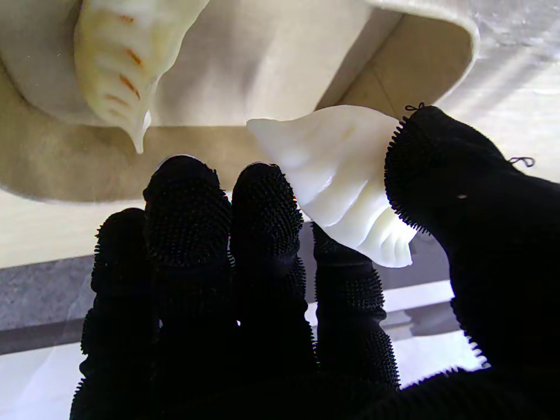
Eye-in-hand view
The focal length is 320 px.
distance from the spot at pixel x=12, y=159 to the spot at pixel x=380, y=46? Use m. approx. 0.159 m
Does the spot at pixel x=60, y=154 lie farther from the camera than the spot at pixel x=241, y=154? no
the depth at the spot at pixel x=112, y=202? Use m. approx. 0.144 m
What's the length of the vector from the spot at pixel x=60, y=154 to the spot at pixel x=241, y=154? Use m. approx. 0.082 m
